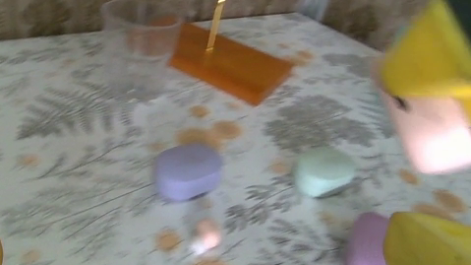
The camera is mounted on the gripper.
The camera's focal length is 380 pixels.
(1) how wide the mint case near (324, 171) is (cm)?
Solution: 4.0 cm
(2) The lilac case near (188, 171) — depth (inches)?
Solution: 11.7 in
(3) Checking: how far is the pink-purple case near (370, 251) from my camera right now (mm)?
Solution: 256 mm
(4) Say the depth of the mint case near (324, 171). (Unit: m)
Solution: 0.325 m
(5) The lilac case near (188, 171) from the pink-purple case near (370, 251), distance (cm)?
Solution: 13.7 cm
